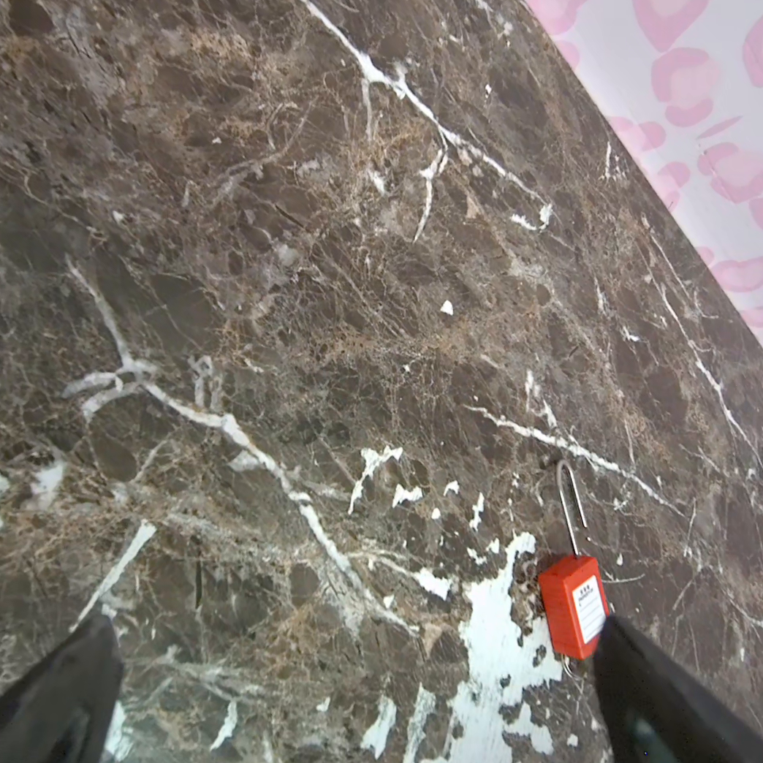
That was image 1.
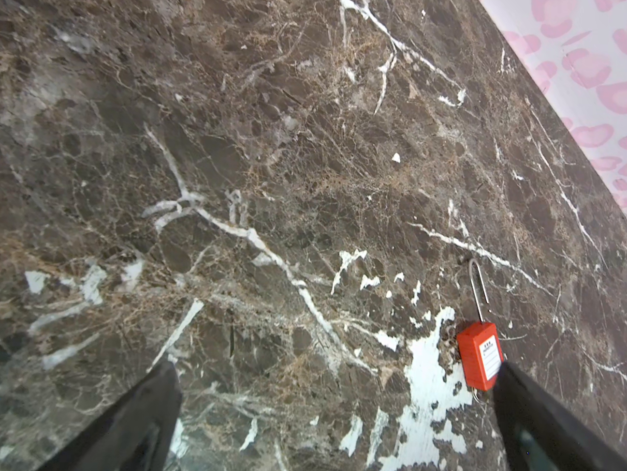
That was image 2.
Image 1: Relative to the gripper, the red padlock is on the right.
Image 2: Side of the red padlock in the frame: right.
